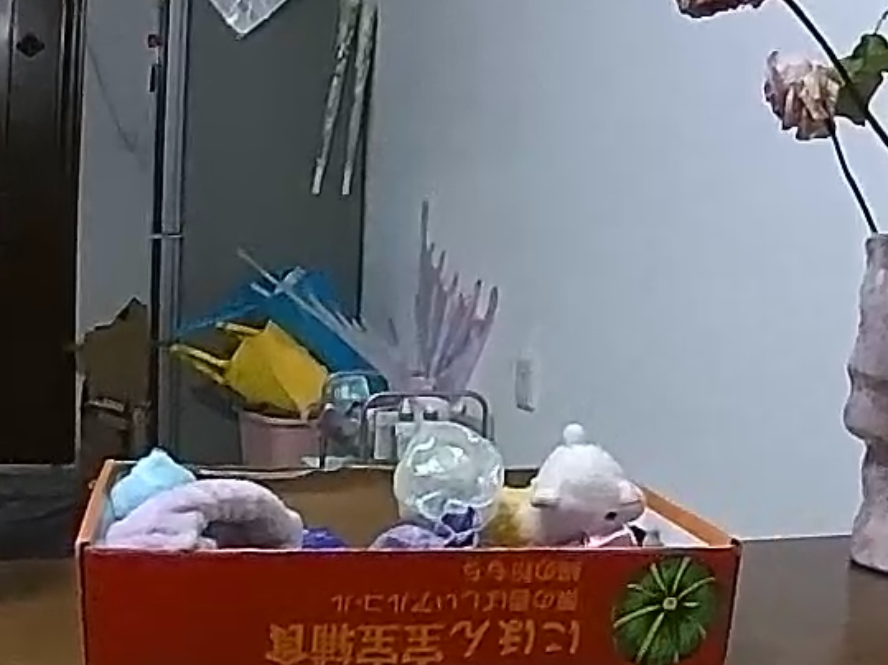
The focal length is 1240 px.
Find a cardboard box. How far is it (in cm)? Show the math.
Pixel: (219, 619)
Edge pixels: (79, 576), (737, 576)
Apparent size = 737 - 79 = 658 px
Real size: about 32.4 cm
Distance from the camera = focal length * real size / apparent size = 1240 * 32.4 / 658 = 61.1 cm
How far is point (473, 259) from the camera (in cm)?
248.4
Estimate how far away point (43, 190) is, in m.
4.821
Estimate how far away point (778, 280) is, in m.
1.393
